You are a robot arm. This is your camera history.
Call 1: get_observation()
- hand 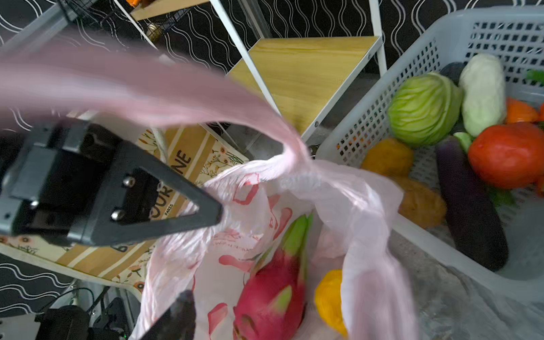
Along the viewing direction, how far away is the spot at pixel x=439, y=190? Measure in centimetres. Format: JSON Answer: {"answer_cm": 32.2}
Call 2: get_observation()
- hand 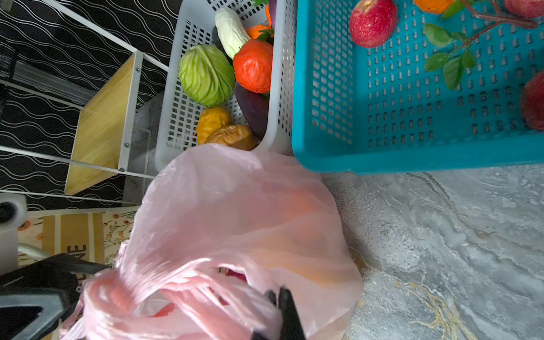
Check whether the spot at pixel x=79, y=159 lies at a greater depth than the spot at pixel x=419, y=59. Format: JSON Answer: {"answer": true}
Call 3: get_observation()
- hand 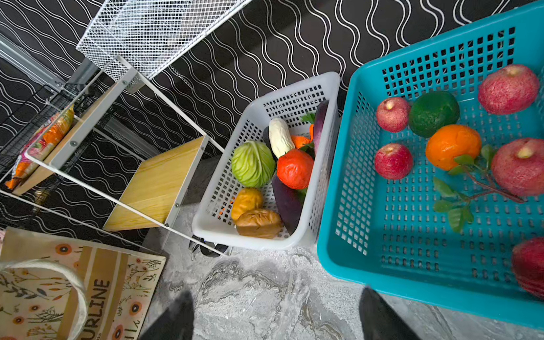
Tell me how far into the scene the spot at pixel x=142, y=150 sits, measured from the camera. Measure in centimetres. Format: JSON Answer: {"answer_cm": 86.0}
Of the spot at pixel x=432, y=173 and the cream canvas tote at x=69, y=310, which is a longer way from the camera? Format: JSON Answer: {"answer": "cream canvas tote at x=69, y=310"}
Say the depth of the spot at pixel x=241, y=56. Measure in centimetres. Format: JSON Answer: {"answer_cm": 51.4}
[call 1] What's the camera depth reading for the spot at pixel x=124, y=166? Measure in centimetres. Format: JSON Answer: {"answer_cm": 15.4}
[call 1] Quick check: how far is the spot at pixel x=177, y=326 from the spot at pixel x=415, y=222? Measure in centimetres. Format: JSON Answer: {"answer_cm": 28.9}
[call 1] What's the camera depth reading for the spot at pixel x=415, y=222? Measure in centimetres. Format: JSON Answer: {"answer_cm": 27.4}
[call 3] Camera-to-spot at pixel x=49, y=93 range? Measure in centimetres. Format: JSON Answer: {"answer_cm": 68.6}
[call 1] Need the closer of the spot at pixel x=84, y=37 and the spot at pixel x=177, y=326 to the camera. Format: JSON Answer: {"answer": "spot at pixel x=177, y=326"}
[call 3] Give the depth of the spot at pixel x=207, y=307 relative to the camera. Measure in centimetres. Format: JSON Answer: {"answer_cm": 45.8}
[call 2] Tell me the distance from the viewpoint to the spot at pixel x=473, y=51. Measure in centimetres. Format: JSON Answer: {"answer_cm": 23.4}
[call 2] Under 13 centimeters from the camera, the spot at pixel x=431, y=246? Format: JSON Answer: {"answer": false}
